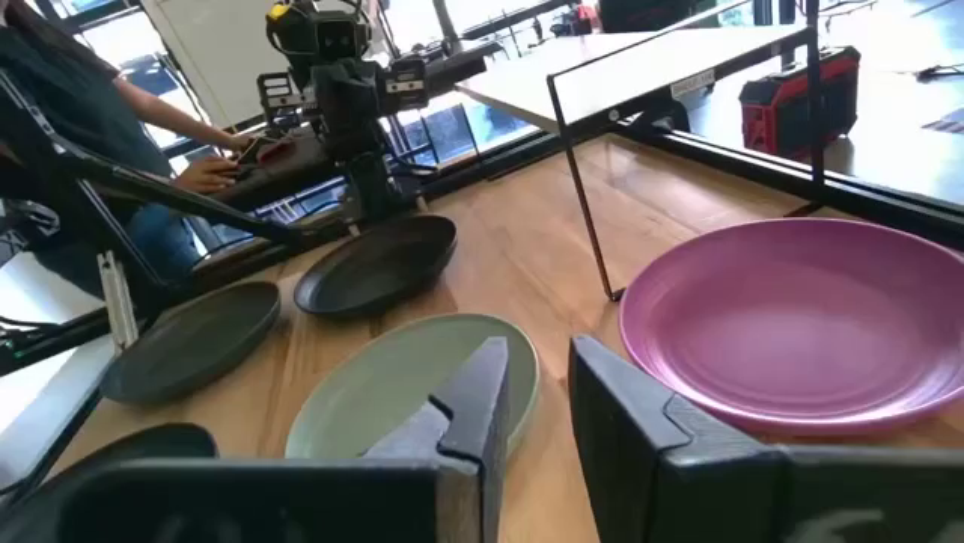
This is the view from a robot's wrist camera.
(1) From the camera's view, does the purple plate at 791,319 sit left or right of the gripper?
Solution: right
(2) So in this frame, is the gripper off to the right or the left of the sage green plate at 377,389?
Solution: right
